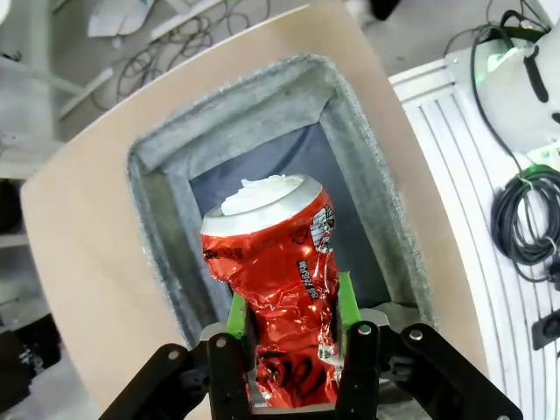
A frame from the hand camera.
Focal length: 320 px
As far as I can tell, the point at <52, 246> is 417 millimeters from the camera.
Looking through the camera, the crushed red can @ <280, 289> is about 124 millimeters away.
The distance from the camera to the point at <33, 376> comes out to 963 millimeters.
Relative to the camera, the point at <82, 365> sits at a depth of 410 millimeters.
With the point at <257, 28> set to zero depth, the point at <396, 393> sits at -59 millimeters.
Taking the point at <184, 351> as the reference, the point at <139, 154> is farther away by 194 millimeters.
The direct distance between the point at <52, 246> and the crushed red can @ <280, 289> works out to 470 millimeters.
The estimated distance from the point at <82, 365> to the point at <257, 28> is 566 millimeters.
